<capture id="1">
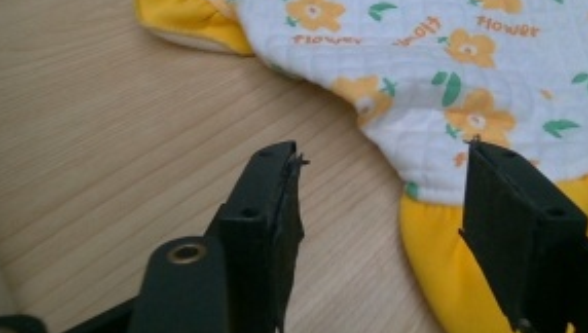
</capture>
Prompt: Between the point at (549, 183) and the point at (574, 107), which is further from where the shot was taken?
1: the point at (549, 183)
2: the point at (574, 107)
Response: 2: the point at (574, 107)

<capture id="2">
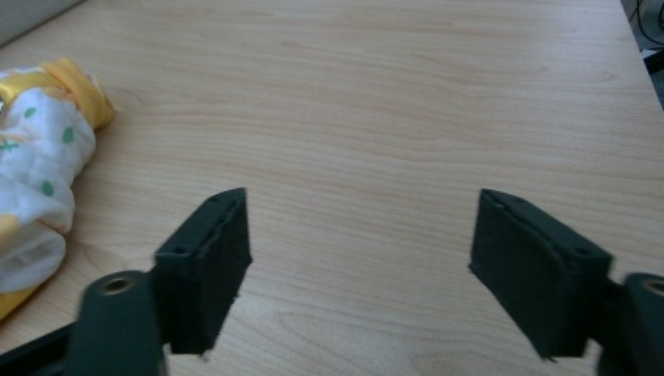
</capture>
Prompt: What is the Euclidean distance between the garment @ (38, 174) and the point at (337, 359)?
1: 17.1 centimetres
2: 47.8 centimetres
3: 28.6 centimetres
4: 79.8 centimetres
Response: 1: 17.1 centimetres

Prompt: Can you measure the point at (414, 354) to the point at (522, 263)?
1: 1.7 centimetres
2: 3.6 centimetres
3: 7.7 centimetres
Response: 3: 7.7 centimetres

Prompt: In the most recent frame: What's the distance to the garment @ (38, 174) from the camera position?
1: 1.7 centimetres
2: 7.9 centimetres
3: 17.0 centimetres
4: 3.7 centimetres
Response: 3: 17.0 centimetres

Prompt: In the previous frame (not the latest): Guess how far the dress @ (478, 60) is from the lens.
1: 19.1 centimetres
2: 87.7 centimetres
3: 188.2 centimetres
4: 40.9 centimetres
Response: 1: 19.1 centimetres

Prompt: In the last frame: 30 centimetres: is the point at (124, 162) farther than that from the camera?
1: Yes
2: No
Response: 2: No

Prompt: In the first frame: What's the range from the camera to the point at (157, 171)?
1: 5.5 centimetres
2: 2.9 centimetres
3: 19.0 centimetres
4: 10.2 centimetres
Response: 3: 19.0 centimetres

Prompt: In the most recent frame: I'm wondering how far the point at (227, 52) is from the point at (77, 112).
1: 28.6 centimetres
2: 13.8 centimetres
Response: 2: 13.8 centimetres

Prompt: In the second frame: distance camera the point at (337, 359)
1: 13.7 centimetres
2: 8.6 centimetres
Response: 1: 13.7 centimetres

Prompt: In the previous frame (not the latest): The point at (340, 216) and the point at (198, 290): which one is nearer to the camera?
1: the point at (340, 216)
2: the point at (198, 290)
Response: 2: the point at (198, 290)

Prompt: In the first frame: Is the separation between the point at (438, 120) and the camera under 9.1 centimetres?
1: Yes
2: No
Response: 2: No

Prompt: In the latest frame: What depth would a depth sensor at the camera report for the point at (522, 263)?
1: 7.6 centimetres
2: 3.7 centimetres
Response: 1: 7.6 centimetres

